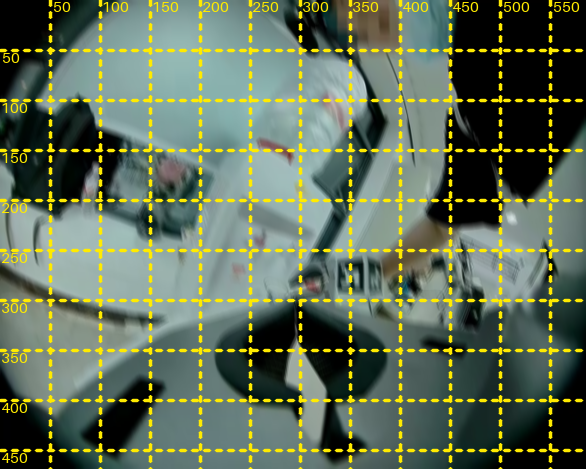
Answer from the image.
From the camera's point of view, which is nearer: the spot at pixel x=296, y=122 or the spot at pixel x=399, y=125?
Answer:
The spot at pixel x=296, y=122.
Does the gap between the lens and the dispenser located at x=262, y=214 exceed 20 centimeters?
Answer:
Yes.
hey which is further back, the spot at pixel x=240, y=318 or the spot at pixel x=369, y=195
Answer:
The spot at pixel x=369, y=195.
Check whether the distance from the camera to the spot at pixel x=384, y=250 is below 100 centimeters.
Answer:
No.
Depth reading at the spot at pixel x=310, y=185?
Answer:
36.3 centimeters.
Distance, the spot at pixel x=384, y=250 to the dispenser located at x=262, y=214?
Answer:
143.0 centimeters.
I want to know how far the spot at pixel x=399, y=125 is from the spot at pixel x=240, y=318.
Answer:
253.5 centimeters.
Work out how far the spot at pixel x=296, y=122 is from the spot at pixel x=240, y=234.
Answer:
34.5 centimeters.
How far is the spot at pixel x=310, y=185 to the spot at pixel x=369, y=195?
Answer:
147.5 centimeters.
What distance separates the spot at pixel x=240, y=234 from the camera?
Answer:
33.2 centimeters.
